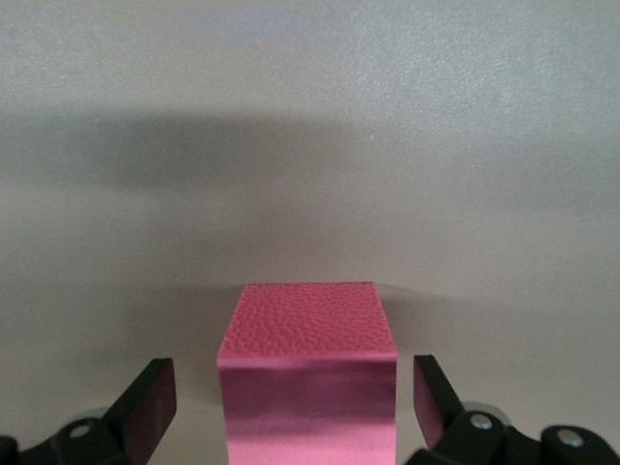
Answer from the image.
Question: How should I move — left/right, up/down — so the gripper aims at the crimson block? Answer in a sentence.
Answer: Relative to where the gripper currently aims, the crimson block lies 0.5 centimeters right and 1.6 centimeters up.

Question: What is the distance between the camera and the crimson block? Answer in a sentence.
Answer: The crimson block has a depth from the camera of 13.4 centimeters.

